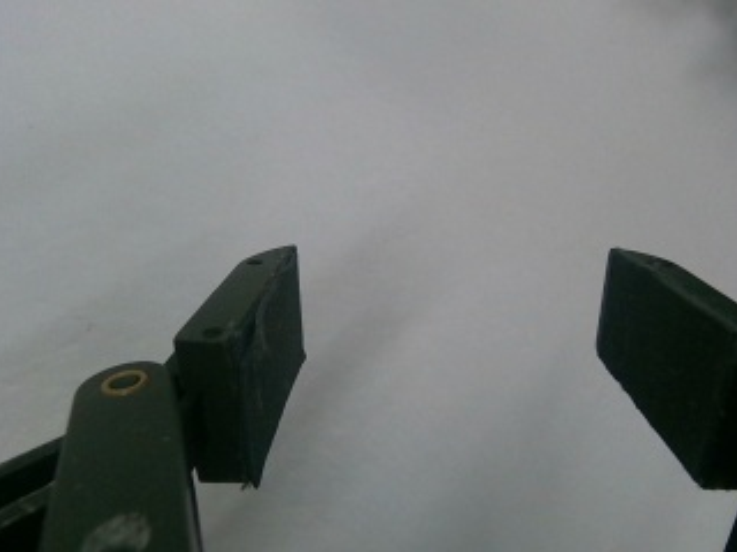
[request] If you stretched a string from pixel [494, 210] straight to pixel [602, 440], how long would it be?
[reply] 3.5 inches.
[request] How far does the camera sit from pixel [602, 440]?
[reply] 6.3 inches.
[request] Would you say pixel [134, 134] lies more than 10 inches from where the camera is? True or false?
[reply] False.
[request] Pixel [494, 210] is how far from the camera?
[reply] 7.3 inches.
